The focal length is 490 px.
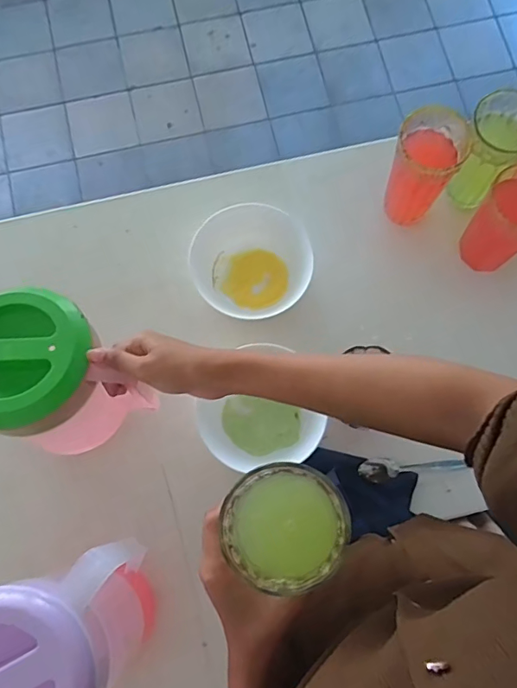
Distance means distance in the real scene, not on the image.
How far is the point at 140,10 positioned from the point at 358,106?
2.726 ft

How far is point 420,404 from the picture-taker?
0.326 m

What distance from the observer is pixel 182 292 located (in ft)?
2.075

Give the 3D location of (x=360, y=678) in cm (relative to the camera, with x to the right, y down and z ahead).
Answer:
(5.3, 17.5, 23.7)

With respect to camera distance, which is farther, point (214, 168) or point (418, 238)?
point (214, 168)

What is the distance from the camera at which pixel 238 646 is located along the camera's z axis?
0.346 meters

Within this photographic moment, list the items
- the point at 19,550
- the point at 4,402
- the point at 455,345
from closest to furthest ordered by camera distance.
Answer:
the point at 4,402, the point at 19,550, the point at 455,345

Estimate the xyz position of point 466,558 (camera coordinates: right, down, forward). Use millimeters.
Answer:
(185, 191, 411)

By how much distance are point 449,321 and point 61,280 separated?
56.2 centimetres

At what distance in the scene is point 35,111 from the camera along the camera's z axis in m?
1.744

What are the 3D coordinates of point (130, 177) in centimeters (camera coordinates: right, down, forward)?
(-40.4, -52.2, 165.1)

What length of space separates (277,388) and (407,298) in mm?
404

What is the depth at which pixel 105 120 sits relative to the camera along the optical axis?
1.708 metres

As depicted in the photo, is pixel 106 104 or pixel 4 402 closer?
pixel 4 402

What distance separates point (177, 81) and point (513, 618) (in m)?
1.876

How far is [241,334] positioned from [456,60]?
1.687 metres

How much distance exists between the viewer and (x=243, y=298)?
2.086 feet

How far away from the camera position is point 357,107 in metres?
1.764

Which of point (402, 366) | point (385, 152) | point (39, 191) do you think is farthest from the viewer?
point (39, 191)

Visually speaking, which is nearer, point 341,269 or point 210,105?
point 341,269

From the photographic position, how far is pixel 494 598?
23.6 cm

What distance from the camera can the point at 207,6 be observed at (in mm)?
1869

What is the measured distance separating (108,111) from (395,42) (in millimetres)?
1019
